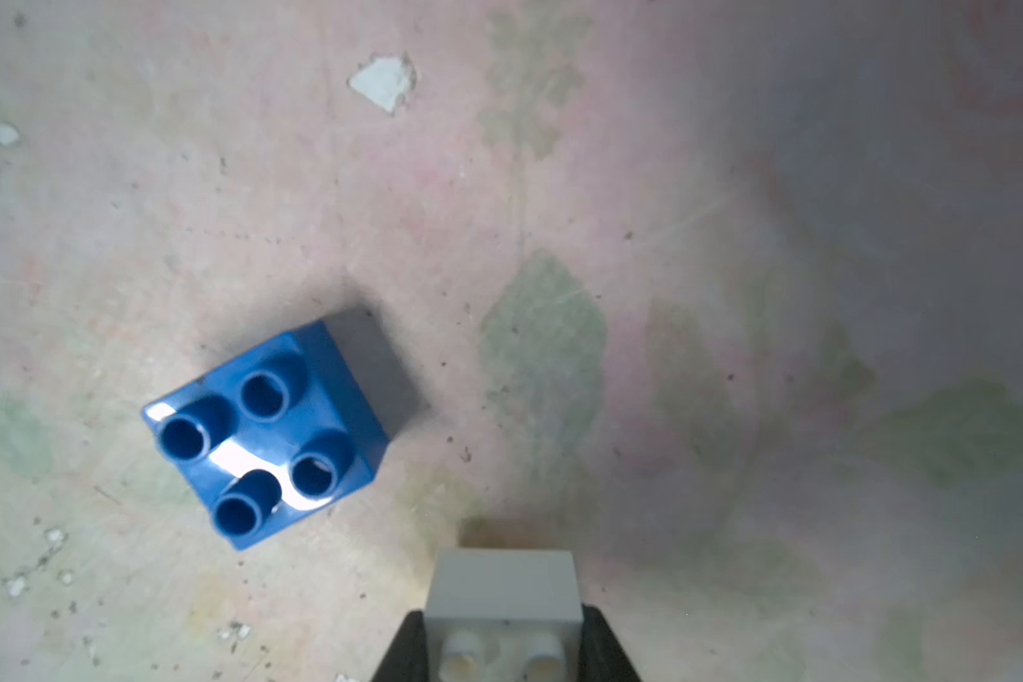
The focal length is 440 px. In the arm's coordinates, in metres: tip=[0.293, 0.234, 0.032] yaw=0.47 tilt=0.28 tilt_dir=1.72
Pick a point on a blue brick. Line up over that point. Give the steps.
Blue brick: at (268, 432)
Going straight down, the gripper lands at: (492, 623)
Gap right in the image ≈ -0.044 m
Gap up in the image ≈ 0.041 m
Image right, in the arm's axes = (cos(yaw), sin(yaw)) = (cos(0.47), sin(0.47)) = (0.892, 0.453)
Image up, in the arm's axes = (-sin(yaw), cos(yaw)) = (-0.453, 0.892)
Move = gap right * image right + gap up * image up = -0.044 * (0.892, 0.453) + 0.041 * (-0.453, 0.892) = (-0.058, 0.017) m
New position = tip + move = (0.293, 0.234) + (-0.058, 0.017) = (0.235, 0.251) m
Distance to move = sqrt((-0.058)^2 + 0.017^2) = 0.060 m
Lined up before moving (within 0.02 m)? 0.060 >= 0.02, so no
